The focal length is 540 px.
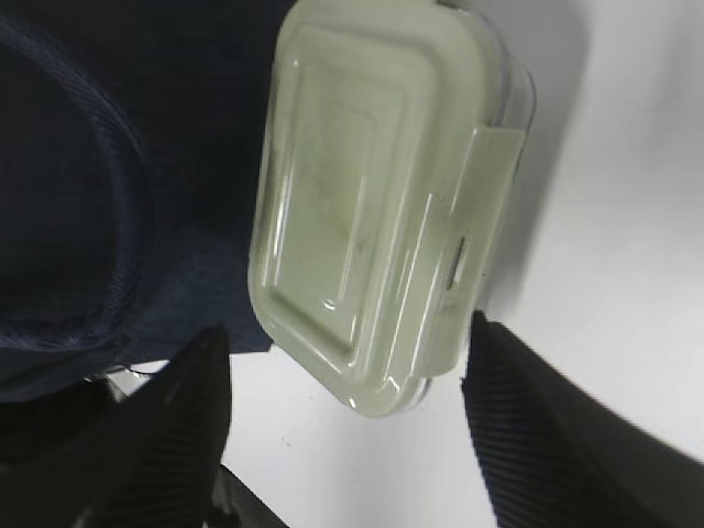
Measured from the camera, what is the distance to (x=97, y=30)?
212 millimetres

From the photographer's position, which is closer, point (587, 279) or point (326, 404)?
point (587, 279)

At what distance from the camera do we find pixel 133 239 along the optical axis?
185 mm

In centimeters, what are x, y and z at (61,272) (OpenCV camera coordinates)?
(-12.2, 1.2, 22.6)

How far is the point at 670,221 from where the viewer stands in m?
0.17

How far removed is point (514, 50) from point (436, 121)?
6.7cm

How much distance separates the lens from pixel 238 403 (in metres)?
0.38

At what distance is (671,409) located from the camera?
179 millimetres

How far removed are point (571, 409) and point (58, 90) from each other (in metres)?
0.20

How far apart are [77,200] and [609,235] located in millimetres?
203

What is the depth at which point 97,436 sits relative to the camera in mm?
75

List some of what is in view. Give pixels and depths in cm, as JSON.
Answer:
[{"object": "box", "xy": [364, 188], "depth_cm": 18.3}]

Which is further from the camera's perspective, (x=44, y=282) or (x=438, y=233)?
(x=44, y=282)

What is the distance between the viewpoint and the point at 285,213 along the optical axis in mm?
214

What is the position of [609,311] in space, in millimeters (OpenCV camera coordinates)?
(89, 24, 190)

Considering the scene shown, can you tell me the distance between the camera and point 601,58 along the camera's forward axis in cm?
18.2

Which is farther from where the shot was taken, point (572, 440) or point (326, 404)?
point (326, 404)

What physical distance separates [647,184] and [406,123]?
8.2 centimetres
